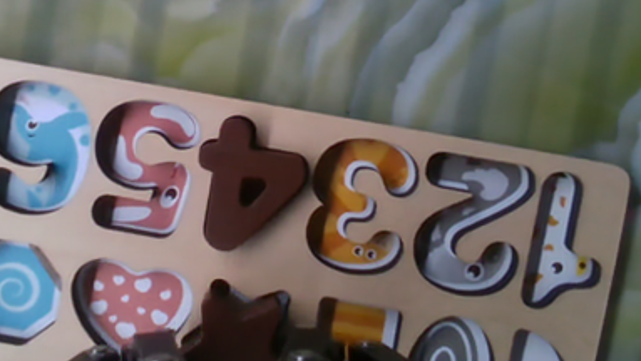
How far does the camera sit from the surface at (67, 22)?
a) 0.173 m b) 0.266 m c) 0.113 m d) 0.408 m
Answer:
b) 0.266 m
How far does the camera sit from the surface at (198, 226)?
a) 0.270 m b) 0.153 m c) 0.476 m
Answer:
a) 0.270 m
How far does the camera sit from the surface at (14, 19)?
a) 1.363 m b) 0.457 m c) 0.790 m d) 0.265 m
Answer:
d) 0.265 m
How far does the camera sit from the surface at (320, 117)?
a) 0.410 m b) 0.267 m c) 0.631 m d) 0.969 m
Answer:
b) 0.267 m
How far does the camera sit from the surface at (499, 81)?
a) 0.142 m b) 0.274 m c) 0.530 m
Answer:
b) 0.274 m
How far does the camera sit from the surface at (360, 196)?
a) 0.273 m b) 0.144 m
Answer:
a) 0.273 m
